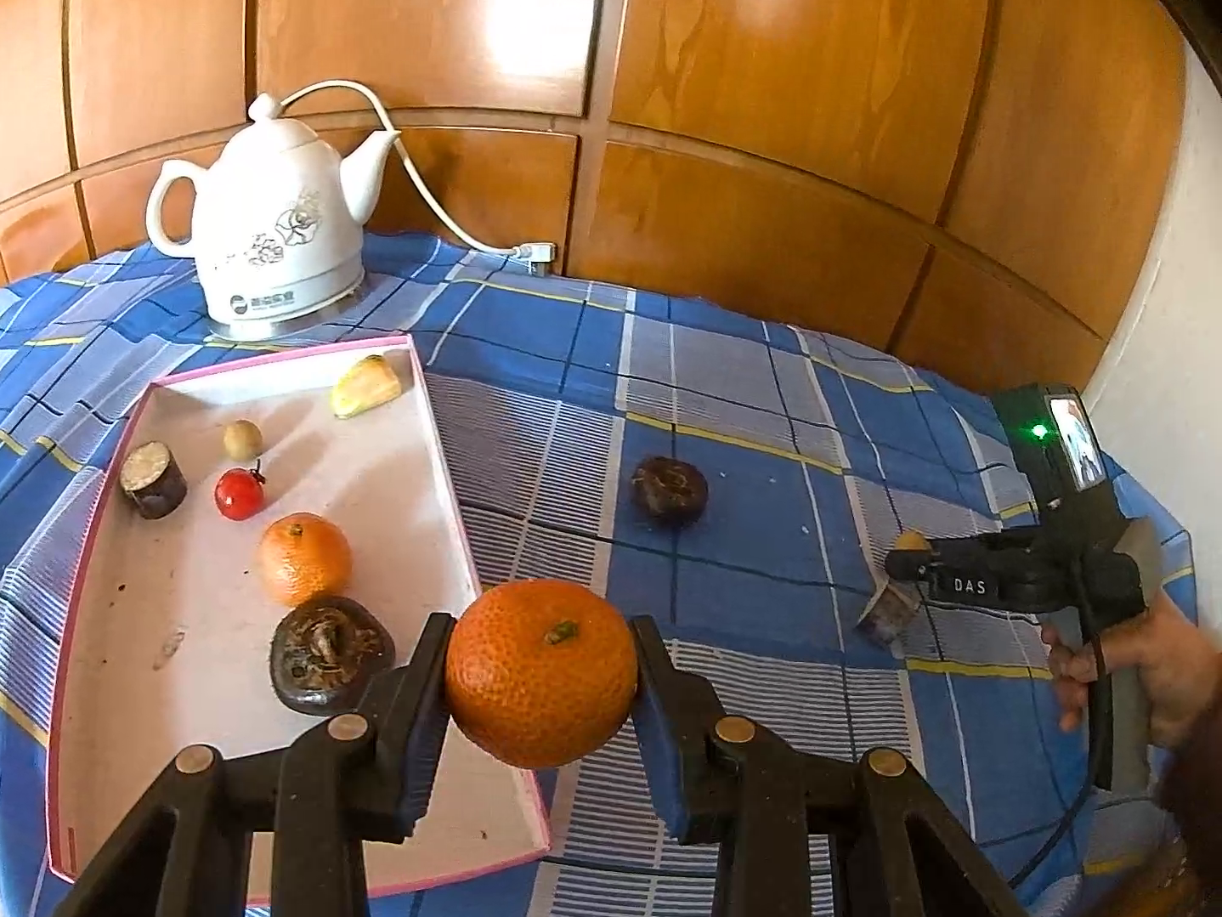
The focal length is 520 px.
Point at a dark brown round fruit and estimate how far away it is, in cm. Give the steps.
Position in the image: (667, 486)
Endpoints: (632, 482), (707, 501)
Apparent span = sqrt((707 - 632)**2 + (501 - 482)**2) = 77 px
Actual span ~ 4.2 cm
Depth = focal length * actual span / apparent span = 520 * 4.2 / 77 = 28.4 cm
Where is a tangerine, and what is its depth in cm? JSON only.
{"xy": [540, 686], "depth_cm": 8.4}
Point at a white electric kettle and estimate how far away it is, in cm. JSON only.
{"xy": [280, 214], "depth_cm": 31.6}
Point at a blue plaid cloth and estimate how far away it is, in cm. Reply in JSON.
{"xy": [823, 444], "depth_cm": 35.0}
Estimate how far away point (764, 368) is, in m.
0.414
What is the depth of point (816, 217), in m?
0.424
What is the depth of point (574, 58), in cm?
36.0
